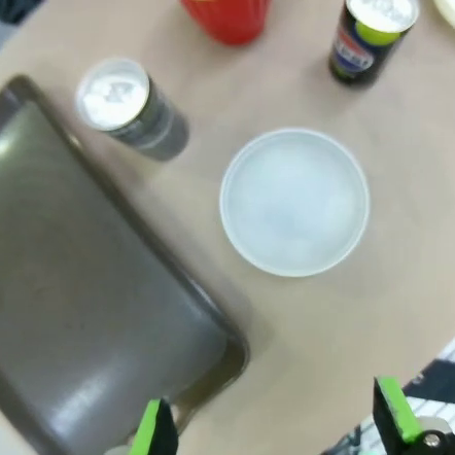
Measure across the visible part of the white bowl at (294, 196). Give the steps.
Real size ≈ 12.0 cm
Edges: (294, 129), (294, 276)
Size in pixels = 276 - 129 = 147 px
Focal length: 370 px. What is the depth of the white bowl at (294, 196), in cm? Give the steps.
Depth = focal length * real size / size in pixels = 370 * 12.0 / 147 = 30.2 cm
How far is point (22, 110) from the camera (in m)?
0.309
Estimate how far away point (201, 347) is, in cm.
33.1
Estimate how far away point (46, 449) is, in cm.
33.5
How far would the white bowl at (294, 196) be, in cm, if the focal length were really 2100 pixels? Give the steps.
Depth = focal length * real size / size in pixels = 2100 * 12.0 / 147 = 171.4 cm
